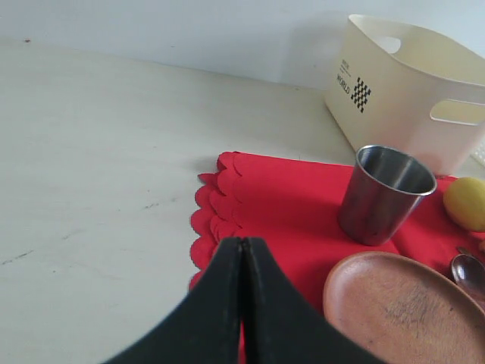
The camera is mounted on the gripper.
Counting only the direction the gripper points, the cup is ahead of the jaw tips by 19.9 cm.
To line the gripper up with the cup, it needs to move 12.3 cm right.
